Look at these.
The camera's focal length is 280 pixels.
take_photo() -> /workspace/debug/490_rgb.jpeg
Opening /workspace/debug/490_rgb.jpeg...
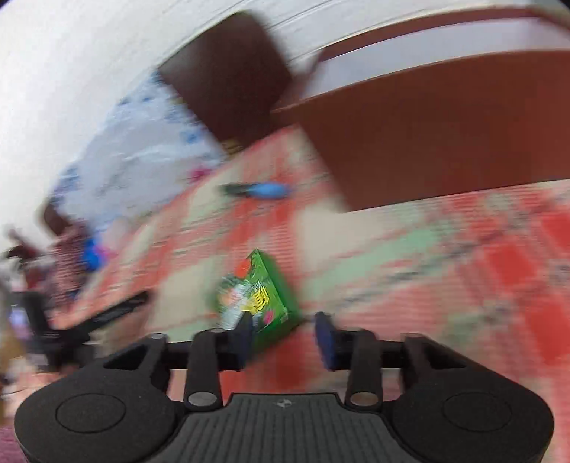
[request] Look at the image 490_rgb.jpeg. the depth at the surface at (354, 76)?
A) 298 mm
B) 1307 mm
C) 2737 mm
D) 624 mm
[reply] A) 298 mm
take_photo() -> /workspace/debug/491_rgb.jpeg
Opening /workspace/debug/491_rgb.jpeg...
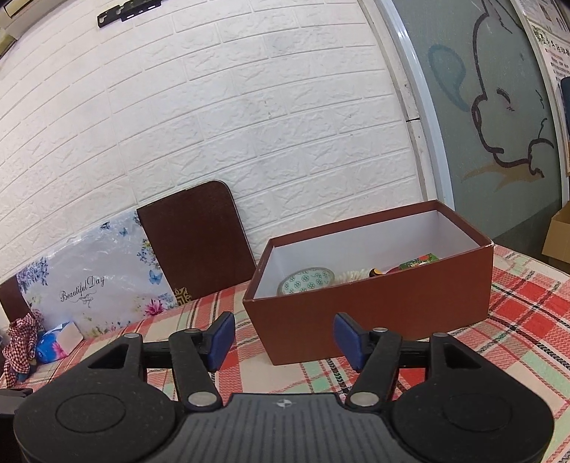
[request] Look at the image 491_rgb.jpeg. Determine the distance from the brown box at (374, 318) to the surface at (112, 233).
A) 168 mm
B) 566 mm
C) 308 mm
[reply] B) 566 mm
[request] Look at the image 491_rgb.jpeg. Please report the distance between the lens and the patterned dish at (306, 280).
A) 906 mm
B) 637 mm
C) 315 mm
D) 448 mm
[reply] D) 448 mm
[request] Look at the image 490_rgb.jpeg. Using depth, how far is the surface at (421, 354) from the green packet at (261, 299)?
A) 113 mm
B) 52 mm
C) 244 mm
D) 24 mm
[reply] A) 113 mm
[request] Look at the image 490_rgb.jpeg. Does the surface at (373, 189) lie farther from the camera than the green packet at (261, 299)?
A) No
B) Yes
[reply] B) Yes
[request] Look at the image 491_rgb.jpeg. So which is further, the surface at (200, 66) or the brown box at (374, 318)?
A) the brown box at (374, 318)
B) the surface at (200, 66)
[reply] B) the surface at (200, 66)
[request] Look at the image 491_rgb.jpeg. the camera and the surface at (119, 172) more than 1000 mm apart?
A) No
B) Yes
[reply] A) No
